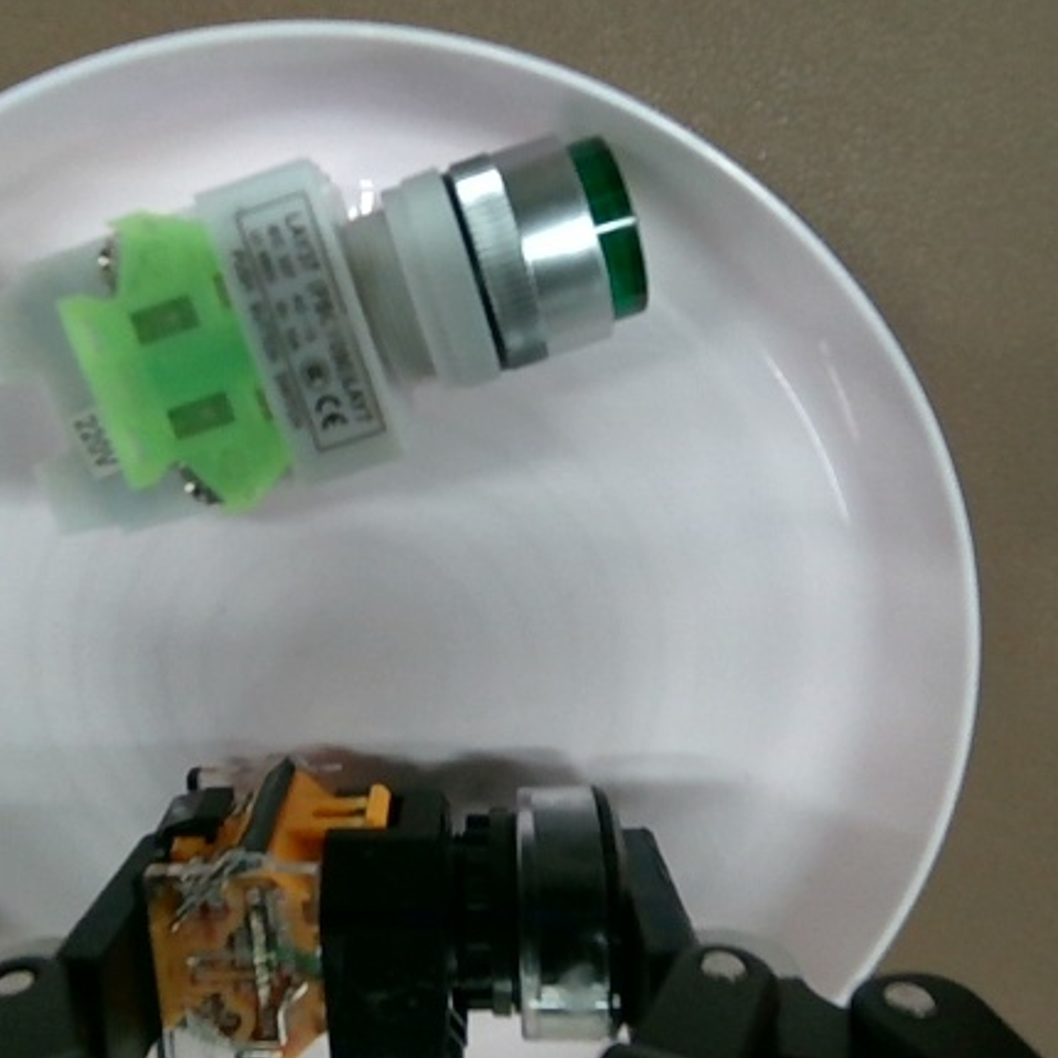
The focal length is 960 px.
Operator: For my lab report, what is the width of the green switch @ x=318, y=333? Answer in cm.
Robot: 3.6cm.
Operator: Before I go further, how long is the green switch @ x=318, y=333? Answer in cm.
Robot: 7.6cm.
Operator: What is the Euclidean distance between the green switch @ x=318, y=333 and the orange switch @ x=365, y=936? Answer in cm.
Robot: 7.8cm.
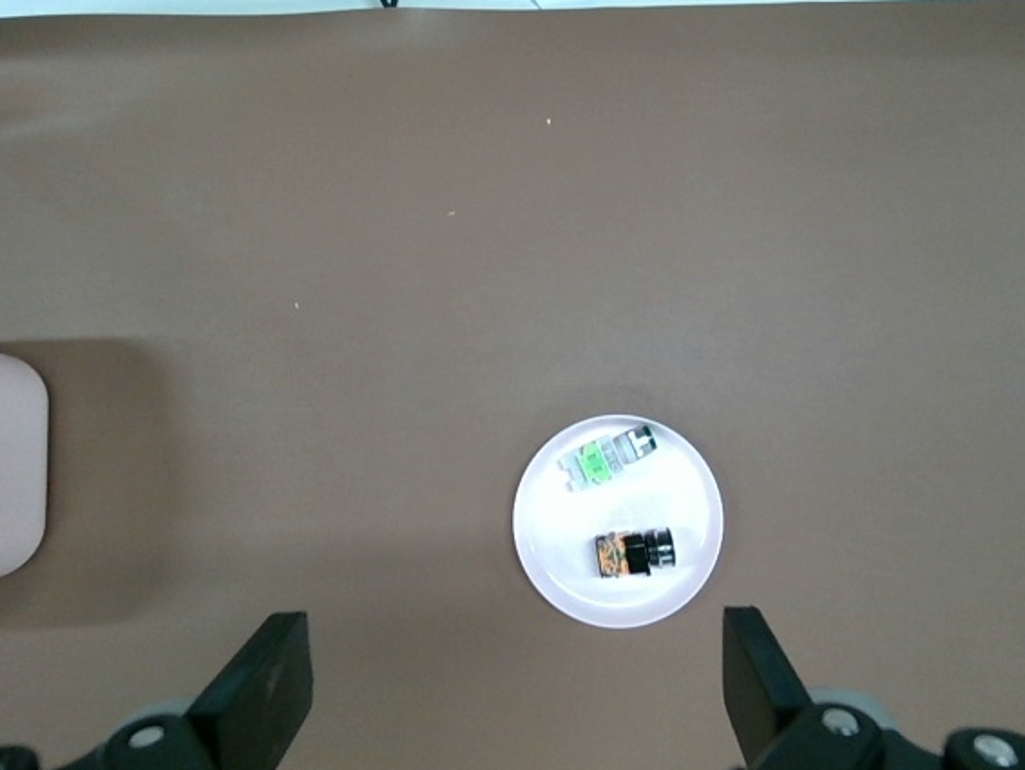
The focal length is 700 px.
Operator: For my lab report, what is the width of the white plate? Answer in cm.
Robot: 18.5cm.
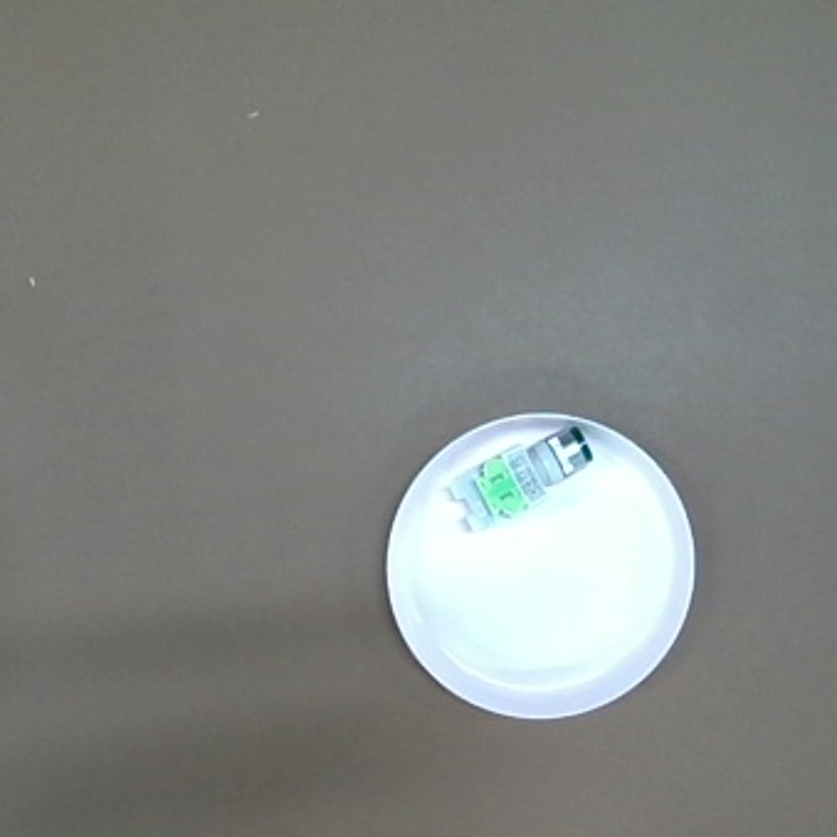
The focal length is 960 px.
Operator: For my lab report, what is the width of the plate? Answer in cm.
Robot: 18.5cm.
